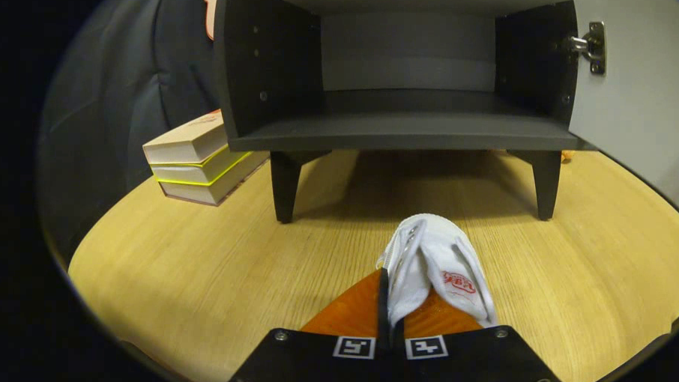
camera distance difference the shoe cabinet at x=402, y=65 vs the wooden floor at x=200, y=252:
11.8 centimeters
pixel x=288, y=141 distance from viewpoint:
19.2 centimeters
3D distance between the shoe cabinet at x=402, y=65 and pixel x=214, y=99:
60.2 centimeters
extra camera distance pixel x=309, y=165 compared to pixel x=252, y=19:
22.1 centimeters
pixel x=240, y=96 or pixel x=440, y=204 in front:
Pixel x=240, y=96
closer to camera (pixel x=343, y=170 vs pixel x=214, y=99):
Pixel x=343, y=170
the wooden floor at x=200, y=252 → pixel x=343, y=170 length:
24.3 centimeters
